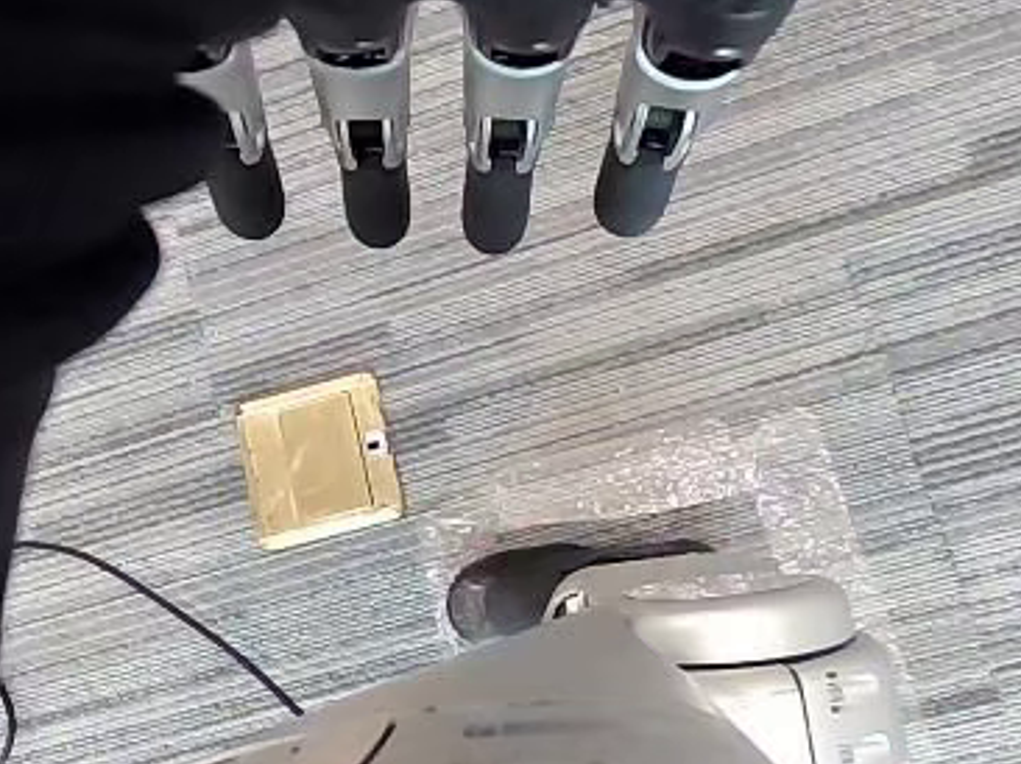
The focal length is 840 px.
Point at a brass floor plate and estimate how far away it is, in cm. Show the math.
Position in the image: (316, 455)
Edge pixels: (299, 389), (335, 533)
Apparent size = √((335 − 299)² + (533 − 389)²) = 148 px
Actual size ≈ 10.9 cm
Depth = focal length × actual size ÷ apparent size = 840 × 10.9 ÷ 148 = 61.9 cm
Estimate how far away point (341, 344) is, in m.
0.636
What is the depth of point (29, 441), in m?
0.064
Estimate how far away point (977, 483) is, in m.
0.583
